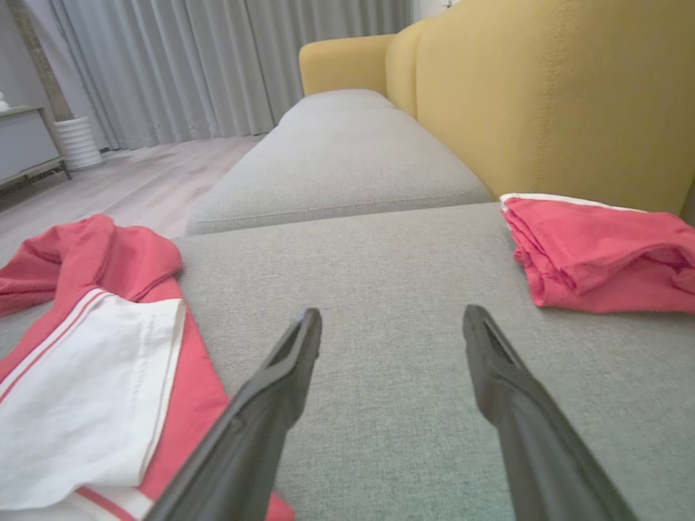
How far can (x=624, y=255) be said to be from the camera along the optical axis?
213 mm

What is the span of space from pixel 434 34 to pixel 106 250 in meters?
1.186

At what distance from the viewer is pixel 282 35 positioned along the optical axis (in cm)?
328.3

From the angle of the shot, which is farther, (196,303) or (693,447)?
(196,303)

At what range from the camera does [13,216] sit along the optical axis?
2.116 m

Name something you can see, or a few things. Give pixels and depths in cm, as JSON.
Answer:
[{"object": "garment", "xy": [90, 348], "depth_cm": 21.9}, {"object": "yellow backrest", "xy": [559, 101], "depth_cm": 49.7}]

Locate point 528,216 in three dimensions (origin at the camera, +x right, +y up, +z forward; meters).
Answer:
(0.155, 0.038, 0.295)

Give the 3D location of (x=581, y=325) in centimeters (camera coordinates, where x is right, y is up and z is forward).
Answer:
(15.7, -4.4, 22.1)

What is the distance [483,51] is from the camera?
0.684 m

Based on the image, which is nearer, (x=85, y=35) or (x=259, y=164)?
(x=259, y=164)

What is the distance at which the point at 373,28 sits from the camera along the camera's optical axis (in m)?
3.240

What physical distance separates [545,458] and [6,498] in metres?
0.229

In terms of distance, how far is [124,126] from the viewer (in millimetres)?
3604

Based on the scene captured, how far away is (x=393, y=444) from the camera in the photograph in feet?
0.556

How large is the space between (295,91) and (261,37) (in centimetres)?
48.5

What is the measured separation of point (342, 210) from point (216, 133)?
346.3cm

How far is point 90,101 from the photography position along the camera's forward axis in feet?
11.479

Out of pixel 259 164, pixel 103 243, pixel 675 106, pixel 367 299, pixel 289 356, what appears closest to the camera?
pixel 289 356
